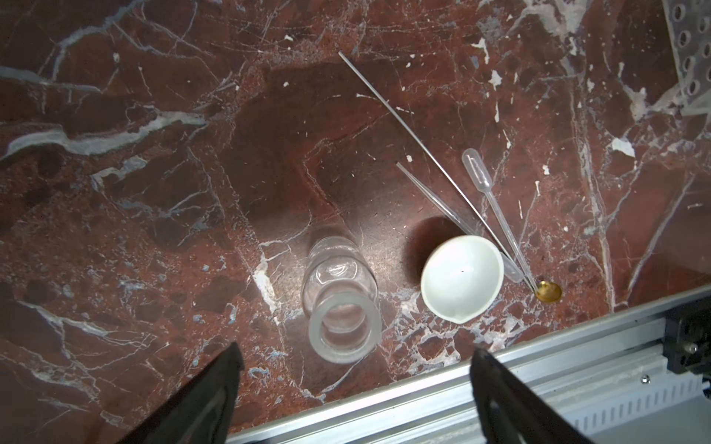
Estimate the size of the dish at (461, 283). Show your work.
Real size ≈ 6.6 cm
Edge pixels: (434, 313), (490, 241)
Apparent size = sqrt((490 - 434)^2 + (313 - 241)^2) = 91 px
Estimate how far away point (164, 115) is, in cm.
15.8
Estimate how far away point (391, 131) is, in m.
0.181
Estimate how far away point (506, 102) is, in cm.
18.9
